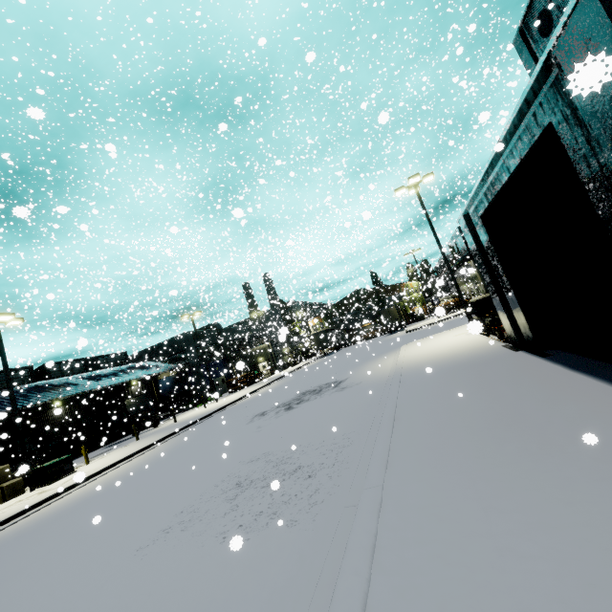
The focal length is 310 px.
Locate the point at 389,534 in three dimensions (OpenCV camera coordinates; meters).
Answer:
(0.99, 2.70, 3.62)

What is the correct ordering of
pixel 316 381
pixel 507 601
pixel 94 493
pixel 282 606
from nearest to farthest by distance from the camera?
pixel 507 601 → pixel 282 606 → pixel 94 493 → pixel 316 381

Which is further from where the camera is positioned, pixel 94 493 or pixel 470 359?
pixel 94 493

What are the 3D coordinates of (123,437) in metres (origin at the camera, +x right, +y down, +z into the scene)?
(-18.96, 13.68, 31.84)

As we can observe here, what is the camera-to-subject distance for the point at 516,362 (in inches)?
340

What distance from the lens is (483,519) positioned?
334 centimetres

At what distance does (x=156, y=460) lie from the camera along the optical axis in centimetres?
1442

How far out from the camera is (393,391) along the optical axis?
1022 centimetres

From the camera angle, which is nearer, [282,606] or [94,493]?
[282,606]

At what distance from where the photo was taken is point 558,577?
2445mm

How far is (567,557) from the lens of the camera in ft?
8.46

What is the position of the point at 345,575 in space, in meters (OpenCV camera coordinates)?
(0.41, 2.79, 3.17)

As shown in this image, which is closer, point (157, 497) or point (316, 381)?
point (157, 497)

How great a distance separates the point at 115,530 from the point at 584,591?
364 inches

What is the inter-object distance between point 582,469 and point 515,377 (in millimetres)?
4384

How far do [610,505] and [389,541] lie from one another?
2.19m

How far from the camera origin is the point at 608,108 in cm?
338

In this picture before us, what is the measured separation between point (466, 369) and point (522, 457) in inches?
241

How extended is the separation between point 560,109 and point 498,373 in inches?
246

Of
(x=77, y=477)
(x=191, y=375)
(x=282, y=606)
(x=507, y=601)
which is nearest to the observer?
(x=507, y=601)

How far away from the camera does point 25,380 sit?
33406 millimetres

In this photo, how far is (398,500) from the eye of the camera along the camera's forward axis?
13.9 ft

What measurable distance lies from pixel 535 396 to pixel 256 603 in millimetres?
5887
